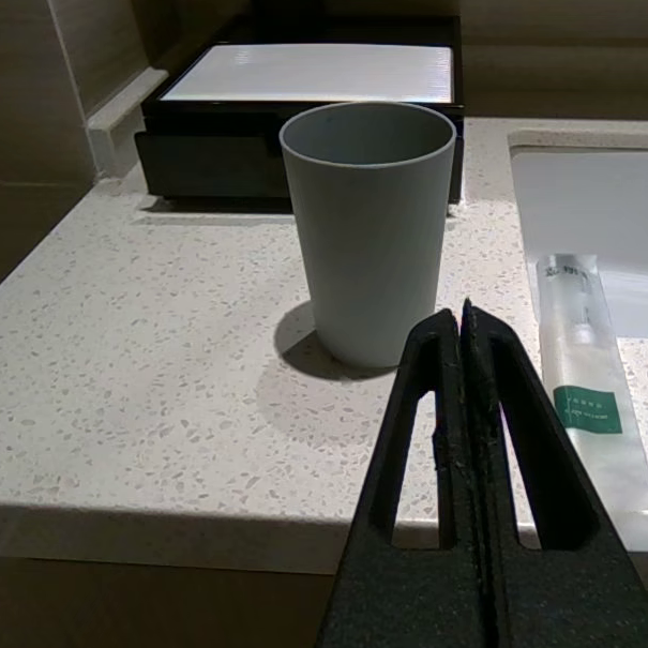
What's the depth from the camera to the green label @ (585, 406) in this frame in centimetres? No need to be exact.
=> 31 cm.
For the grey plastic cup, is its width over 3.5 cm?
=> Yes.
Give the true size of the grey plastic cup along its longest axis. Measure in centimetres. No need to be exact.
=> 13 cm.
